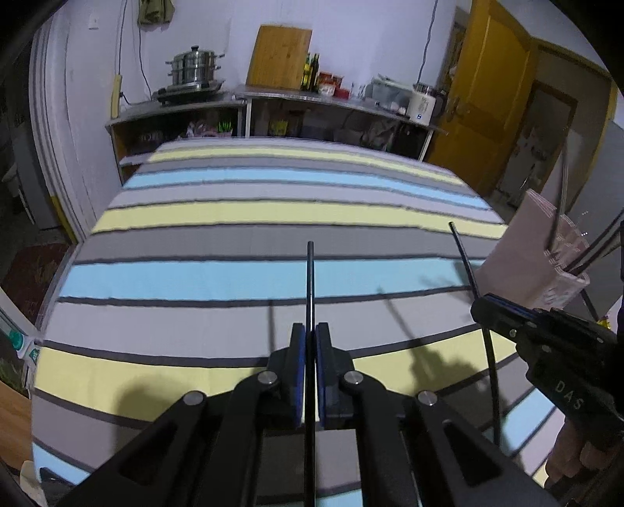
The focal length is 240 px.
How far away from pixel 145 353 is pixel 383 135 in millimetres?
1636

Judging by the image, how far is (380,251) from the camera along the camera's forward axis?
0.26m

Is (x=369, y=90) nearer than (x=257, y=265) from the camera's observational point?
No

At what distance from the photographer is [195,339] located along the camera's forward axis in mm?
160

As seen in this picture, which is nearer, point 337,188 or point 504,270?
point 504,270

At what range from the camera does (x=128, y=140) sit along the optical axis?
2.826 ft

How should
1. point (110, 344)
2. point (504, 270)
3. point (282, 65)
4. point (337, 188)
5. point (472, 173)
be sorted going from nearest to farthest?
point (110, 344)
point (504, 270)
point (337, 188)
point (282, 65)
point (472, 173)

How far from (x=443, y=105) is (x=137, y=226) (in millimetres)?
1457

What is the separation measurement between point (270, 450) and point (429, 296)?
20.2 cm

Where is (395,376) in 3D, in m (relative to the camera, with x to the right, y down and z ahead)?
(0.067, 0.085, 0.164)

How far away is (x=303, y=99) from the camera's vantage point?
901mm

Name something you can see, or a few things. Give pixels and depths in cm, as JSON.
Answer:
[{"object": "striped table", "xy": [242, 273], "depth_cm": 20.9}]

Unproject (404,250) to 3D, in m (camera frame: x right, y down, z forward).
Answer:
(0.112, -0.020, 0.267)

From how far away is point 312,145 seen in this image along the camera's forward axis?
46.2 centimetres

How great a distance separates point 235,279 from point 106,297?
0.13 m

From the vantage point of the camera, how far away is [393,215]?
0.32 m

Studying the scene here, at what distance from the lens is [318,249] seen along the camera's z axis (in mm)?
244

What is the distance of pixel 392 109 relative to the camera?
1.11 metres
